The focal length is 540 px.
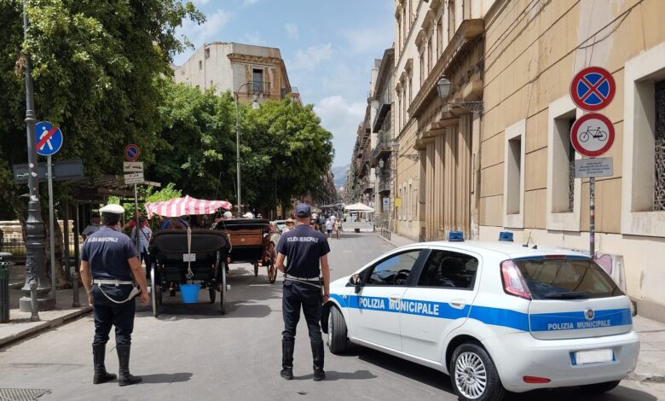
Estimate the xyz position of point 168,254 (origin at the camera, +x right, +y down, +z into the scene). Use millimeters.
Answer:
(-2920, 963, 9570)

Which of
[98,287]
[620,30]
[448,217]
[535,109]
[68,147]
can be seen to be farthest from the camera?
[448,217]

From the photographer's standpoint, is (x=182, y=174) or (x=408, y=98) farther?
(x=408, y=98)

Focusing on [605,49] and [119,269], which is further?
[605,49]

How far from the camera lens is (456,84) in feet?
70.0

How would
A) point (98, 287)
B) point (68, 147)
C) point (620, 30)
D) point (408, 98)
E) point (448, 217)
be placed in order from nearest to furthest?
point (98, 287) < point (620, 30) < point (68, 147) < point (448, 217) < point (408, 98)

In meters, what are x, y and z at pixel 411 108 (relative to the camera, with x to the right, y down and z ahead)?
(4.95, -5.75, 33.75)

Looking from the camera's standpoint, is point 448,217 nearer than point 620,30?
No

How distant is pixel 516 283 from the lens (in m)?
4.71

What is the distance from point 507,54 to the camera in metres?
15.3

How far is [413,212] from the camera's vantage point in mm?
36375

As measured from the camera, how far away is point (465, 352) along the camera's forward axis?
495 centimetres

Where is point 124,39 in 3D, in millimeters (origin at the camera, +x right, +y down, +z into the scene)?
(-4550, -3508, 11742)

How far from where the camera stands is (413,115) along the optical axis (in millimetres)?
32000

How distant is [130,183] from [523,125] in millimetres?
9681

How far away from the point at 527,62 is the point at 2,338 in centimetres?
1261

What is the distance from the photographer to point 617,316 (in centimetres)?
483

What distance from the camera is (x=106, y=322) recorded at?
5730mm

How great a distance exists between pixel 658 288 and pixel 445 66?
15.3m

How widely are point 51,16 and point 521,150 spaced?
11.2 meters

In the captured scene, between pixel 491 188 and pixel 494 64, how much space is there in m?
3.84

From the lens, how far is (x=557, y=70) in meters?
11.8

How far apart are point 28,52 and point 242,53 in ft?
155
